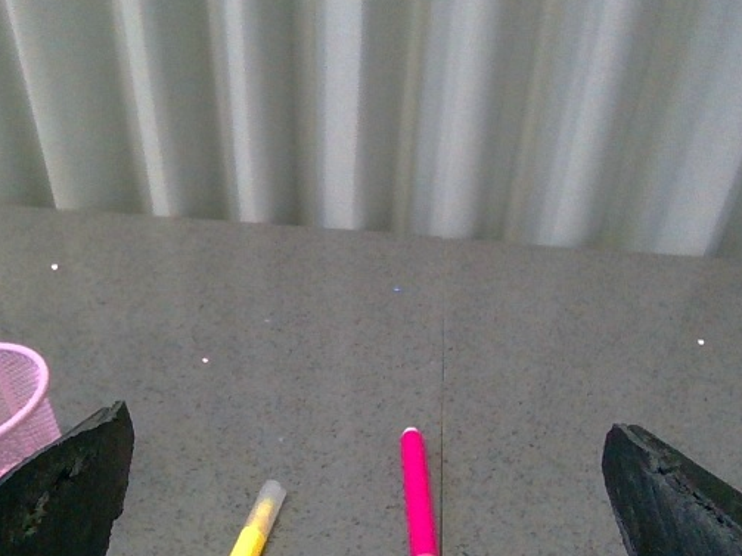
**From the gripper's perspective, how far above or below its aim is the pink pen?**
down: 0.213 m

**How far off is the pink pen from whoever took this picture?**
0.325 m

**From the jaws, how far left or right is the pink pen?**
right: 0.049 m

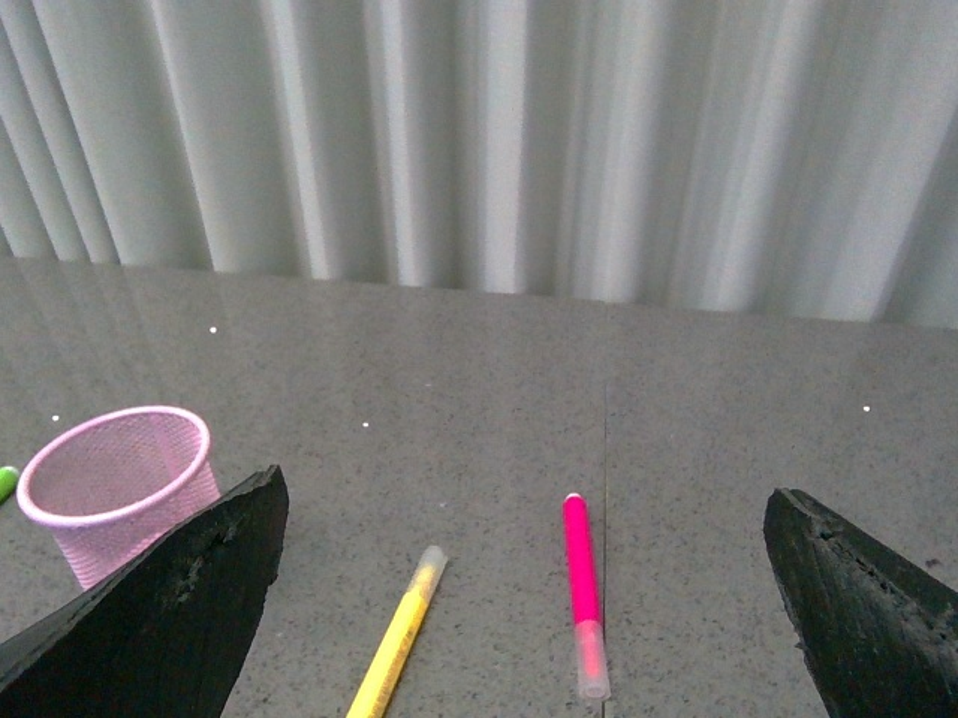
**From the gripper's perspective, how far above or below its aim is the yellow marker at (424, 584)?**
down: 0.213 m

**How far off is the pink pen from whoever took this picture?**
0.328 m

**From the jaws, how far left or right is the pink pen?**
right: 0.051 m

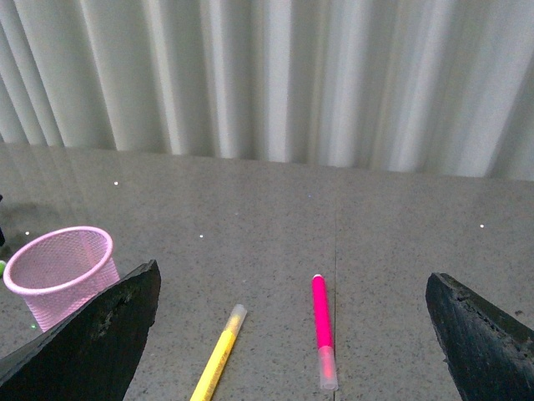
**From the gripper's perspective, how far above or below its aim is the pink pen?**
down: 0.212 m

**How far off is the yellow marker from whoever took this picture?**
0.290 m

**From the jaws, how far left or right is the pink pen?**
right: 0.049 m

